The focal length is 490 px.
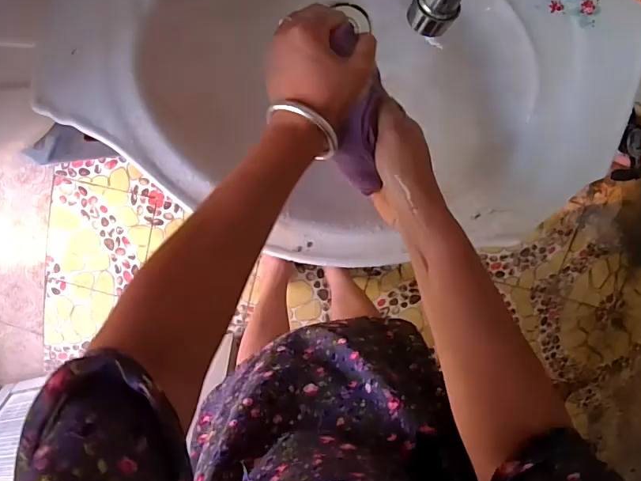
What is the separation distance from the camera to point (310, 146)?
381 millimetres

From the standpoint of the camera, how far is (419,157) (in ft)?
1.325

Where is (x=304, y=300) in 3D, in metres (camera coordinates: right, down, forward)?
(-0.044, 0.164, 1.320)

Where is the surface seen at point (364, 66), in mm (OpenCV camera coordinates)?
(36, -146, 388)

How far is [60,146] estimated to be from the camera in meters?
0.670

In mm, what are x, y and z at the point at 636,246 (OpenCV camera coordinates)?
(1071, 9, 1401)

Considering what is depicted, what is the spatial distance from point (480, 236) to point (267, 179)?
0.820 feet

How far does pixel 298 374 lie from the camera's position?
27.87 inches

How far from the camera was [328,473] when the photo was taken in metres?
0.460

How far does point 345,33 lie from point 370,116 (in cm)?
7.5

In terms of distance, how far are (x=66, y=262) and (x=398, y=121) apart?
1.167 meters

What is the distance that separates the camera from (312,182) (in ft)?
1.602

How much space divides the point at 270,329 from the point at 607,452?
1.700 metres

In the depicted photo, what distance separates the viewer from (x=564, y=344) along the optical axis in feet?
4.879

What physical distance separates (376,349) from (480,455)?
0.407 m

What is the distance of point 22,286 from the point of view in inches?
49.99

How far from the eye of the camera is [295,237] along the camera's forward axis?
0.491 meters

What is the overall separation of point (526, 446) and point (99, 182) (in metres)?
1.186
